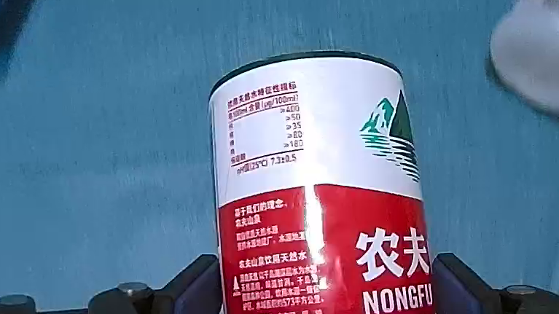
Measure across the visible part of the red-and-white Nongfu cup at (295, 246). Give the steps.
Actual size ~ 5.3 cm
Edge pixels: (217, 254), (427, 235)
Size in the image = sqrt((427 - 217)**2 + (254 - 235)**2) = 211 px
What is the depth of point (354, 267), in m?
0.121
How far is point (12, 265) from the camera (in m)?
0.203
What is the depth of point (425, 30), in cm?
26.1
